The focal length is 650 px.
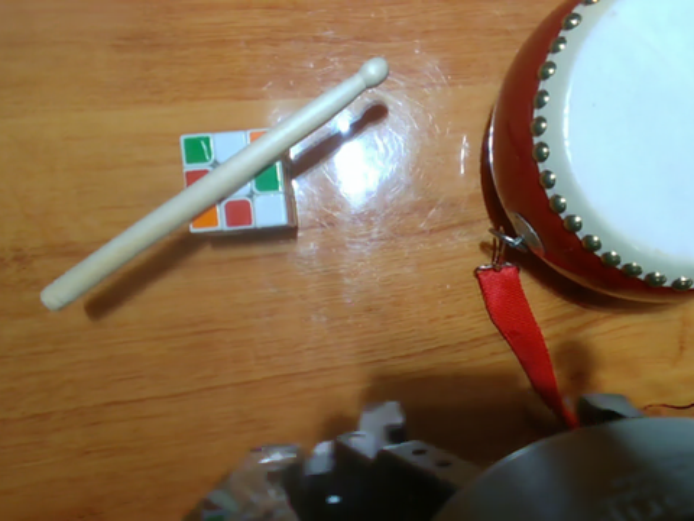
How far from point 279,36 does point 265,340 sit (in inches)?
7.73

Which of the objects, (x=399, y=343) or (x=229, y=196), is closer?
(x=229, y=196)

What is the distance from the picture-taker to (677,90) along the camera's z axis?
0.304m

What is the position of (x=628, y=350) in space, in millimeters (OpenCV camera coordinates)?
(184, 59, 422)

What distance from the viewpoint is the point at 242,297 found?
429 millimetres

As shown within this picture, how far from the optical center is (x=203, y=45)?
0.427m

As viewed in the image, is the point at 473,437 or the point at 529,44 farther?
the point at 473,437

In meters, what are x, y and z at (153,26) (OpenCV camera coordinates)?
(-0.123, -0.149, 0.427)

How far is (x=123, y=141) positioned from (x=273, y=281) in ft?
0.431

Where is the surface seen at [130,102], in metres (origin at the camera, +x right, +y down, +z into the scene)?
(-0.138, -0.101, 0.428)

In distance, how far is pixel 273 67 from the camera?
0.426 metres

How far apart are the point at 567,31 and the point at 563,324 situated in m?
0.191

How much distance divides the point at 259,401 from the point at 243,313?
0.059 meters

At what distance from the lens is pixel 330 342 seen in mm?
428

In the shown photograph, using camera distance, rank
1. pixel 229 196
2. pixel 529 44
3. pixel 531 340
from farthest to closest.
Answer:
1. pixel 531 340
2. pixel 229 196
3. pixel 529 44

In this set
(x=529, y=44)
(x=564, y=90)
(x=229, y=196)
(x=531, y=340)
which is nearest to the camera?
(x=564, y=90)

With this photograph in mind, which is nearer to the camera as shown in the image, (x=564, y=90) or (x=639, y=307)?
(x=564, y=90)

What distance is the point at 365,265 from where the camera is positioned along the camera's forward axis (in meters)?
0.426

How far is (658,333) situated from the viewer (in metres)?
0.421

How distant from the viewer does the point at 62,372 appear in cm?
43.2

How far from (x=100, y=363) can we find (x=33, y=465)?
0.078m

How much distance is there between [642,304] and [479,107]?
167 millimetres

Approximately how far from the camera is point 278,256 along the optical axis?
428 mm
